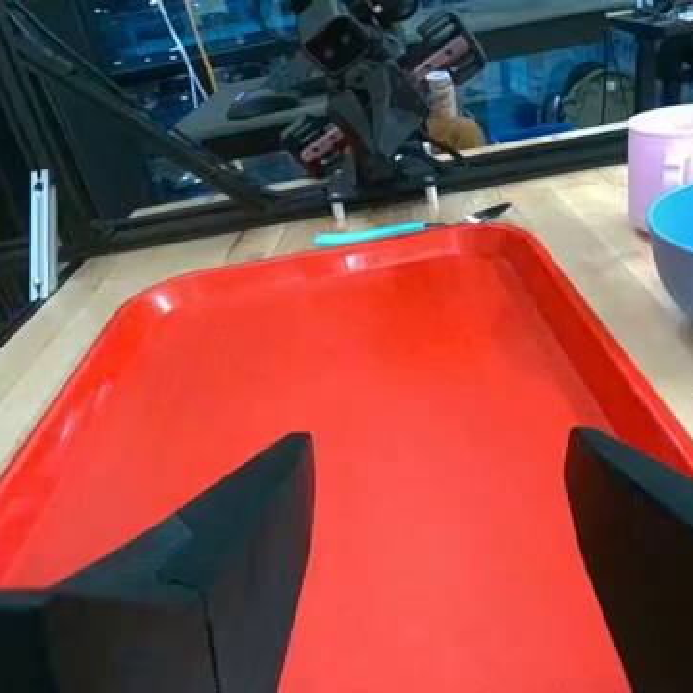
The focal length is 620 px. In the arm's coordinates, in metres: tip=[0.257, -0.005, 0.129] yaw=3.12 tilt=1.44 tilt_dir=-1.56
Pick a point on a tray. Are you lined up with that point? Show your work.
Tray: at (368, 366)
Where the gripper would land, going straight down: below the picture
Error right in the picture ~ -0.042 m
Error up in the picture ~ 0.261 m
Picture right, in the arm's axes = (cos(yaw), sin(yaw)) = (cos(3.12), sin(3.12)) = (-1.000, 0.022)
Picture up, in the arm's axes = (-sin(yaw), cos(yaw)) = (-0.022, -1.000)
Move = error right * picture right + error up * picture up = -0.042 * (-1.000, 0.022) + 0.261 * (-0.022, -1.000) = (0.036, -0.262) m
Target = tip + move = (0.257, -0.005) + (0.036, -0.262) = (0.293, -0.267) m
Length of the move = sqrt(0.036**2 + (-0.262)**2) = 0.264 m
Lined up (within 0.02 m)? 0.264 >= 0.02, so no
